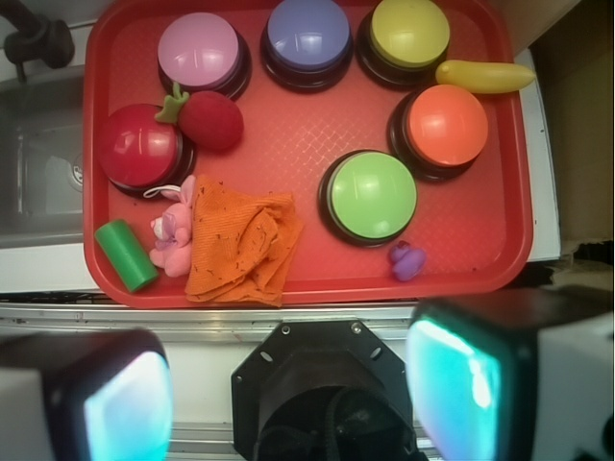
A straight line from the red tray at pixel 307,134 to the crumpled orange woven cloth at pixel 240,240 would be 120 millimetres long.
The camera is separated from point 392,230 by 265 millimetres.
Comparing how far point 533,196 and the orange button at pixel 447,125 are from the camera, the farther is point 533,196.
